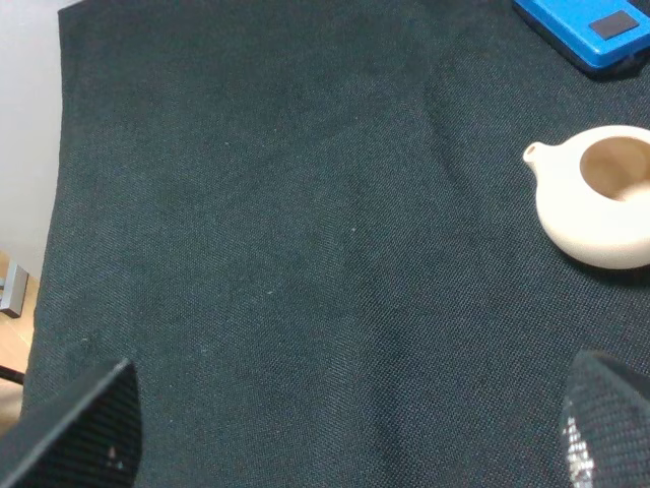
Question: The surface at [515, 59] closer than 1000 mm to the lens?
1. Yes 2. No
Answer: 1. Yes

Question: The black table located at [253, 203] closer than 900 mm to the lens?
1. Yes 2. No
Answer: 1. Yes

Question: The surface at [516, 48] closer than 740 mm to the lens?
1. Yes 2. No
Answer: 1. Yes

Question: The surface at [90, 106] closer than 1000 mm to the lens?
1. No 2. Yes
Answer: 2. Yes

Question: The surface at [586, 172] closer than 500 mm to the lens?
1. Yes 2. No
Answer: 1. Yes

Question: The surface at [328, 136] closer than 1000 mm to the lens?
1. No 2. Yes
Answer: 2. Yes

